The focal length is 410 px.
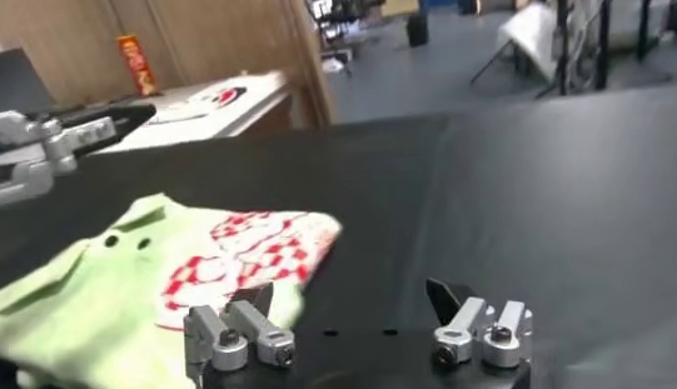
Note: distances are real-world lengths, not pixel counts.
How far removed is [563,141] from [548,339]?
27.1 centimetres

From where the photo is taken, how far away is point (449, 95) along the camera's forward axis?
3124 mm

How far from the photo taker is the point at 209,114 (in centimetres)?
95.5

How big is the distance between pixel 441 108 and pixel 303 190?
2624mm

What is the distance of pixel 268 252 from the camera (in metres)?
0.34

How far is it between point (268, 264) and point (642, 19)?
3416mm

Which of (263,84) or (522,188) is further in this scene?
(263,84)

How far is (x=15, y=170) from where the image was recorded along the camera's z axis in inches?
7.48

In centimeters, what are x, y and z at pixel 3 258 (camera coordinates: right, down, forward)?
(-44.0, 8.4, 52.7)

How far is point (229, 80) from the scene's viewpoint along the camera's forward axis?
1172 millimetres

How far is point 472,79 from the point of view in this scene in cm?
327.9

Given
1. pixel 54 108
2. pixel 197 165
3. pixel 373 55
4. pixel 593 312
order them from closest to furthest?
pixel 593 312
pixel 197 165
pixel 54 108
pixel 373 55

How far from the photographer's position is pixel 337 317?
11.82 inches

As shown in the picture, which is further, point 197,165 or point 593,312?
point 197,165

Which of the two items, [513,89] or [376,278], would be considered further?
[513,89]

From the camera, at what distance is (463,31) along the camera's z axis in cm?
498.6

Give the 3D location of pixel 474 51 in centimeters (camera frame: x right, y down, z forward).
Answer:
(133.9, -140.0, 405.2)

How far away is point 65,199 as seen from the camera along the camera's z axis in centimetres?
67.5

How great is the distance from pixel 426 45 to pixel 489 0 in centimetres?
160.9

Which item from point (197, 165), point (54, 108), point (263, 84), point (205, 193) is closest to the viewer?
point (205, 193)

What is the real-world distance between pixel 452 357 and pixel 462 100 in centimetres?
303.9

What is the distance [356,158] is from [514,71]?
317.5 cm

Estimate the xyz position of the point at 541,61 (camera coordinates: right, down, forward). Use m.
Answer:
(1.392, -0.910, 2.833)
